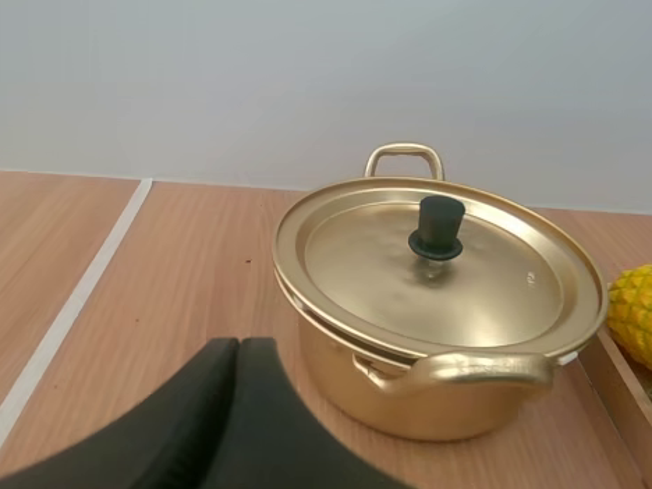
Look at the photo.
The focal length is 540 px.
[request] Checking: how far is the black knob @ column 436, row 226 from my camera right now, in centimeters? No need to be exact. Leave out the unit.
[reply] 27
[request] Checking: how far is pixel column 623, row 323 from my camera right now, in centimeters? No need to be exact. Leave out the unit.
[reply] 31
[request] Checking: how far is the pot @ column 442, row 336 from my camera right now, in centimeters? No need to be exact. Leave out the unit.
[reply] 24
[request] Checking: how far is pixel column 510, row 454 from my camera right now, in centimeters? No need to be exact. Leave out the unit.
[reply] 28
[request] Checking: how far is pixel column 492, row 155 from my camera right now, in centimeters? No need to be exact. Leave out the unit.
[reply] 48
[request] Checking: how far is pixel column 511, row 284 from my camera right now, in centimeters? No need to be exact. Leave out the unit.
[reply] 27
